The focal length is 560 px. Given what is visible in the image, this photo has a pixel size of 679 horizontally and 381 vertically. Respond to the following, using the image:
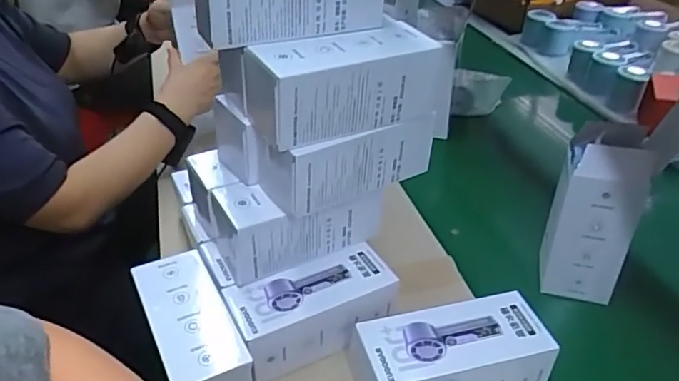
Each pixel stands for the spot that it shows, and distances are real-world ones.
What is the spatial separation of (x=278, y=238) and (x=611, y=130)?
0.352 meters

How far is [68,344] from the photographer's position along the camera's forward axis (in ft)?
0.998

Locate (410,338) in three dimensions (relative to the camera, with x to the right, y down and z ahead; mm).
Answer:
(62, 131, 500)

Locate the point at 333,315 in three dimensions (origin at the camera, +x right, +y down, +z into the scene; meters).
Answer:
(-0.006, 0.119, 0.537)

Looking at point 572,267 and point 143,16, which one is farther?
point 143,16

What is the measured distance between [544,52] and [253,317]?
0.964 m

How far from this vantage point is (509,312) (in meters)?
0.527

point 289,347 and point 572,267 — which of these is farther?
point 572,267

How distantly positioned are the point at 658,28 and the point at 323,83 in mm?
1030

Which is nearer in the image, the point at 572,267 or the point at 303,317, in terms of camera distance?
the point at 303,317

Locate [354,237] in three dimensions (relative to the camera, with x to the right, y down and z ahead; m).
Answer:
(0.015, 0.050, 0.597)

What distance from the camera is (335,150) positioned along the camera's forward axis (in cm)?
50.4

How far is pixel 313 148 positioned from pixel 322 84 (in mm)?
57

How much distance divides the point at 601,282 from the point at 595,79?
1.769 ft

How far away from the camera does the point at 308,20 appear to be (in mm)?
497

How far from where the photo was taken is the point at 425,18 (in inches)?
34.23

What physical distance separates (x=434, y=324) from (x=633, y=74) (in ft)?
2.248

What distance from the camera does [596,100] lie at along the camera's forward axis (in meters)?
1.045

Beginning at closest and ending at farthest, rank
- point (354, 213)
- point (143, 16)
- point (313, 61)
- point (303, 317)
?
point (313, 61) < point (303, 317) < point (354, 213) < point (143, 16)

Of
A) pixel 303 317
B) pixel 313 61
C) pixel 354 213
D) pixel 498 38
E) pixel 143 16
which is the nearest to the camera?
pixel 313 61

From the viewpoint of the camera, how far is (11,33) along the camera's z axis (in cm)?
85.1

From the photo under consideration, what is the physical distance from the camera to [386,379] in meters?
0.468

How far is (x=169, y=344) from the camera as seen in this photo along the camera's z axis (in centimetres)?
49.1
